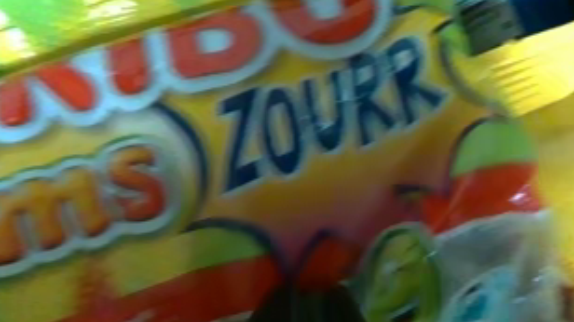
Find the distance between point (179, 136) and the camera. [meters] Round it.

0.09 metres

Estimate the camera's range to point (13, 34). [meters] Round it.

0.10 metres

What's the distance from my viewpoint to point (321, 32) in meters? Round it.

0.10 metres

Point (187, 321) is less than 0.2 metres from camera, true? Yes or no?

yes

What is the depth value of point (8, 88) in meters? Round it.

0.09 metres

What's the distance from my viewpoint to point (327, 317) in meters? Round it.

0.08 metres

